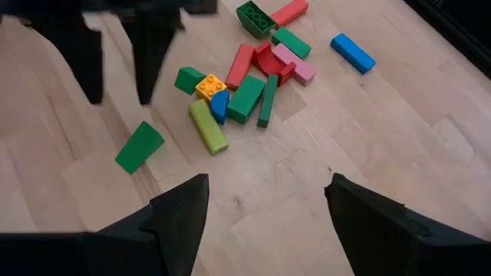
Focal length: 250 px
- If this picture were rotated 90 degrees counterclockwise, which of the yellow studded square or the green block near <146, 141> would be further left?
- the yellow studded square
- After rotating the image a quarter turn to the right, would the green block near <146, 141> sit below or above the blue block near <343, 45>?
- above
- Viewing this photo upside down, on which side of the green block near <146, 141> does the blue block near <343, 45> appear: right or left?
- left
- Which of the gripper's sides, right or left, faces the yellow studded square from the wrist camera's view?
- left
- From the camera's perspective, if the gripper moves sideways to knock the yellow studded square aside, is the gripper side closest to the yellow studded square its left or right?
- left
